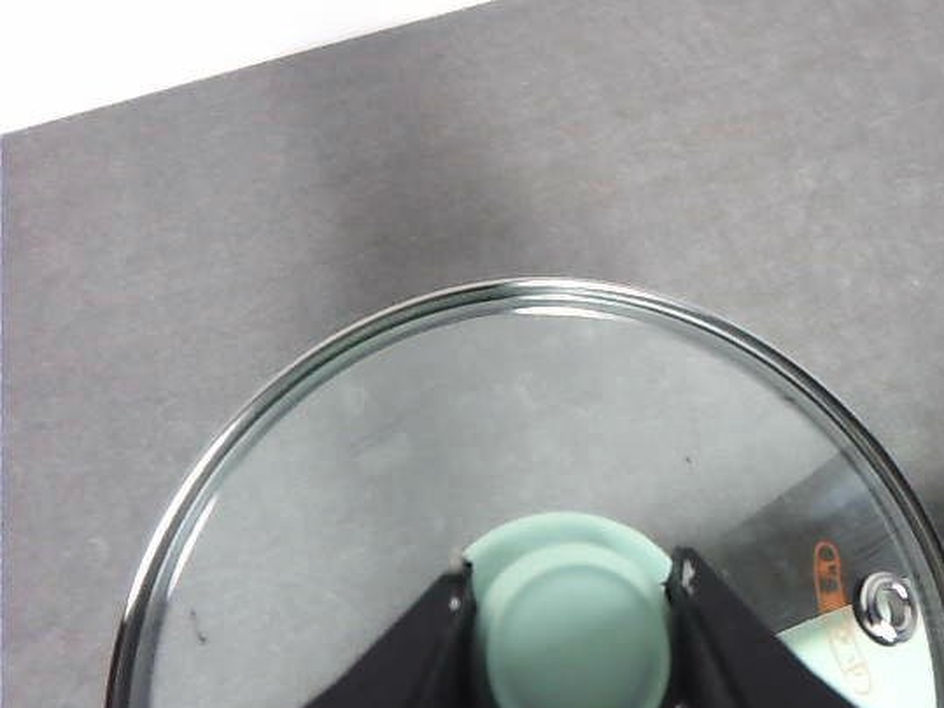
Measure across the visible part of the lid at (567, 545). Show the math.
Actual size ≈ 14.8 cm
Edge pixels: (149, 545), (936, 545)
Apparent size = 936 - 149 = 787 px
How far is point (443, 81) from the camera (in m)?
0.446
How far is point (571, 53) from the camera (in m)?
0.457
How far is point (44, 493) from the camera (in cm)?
36.0
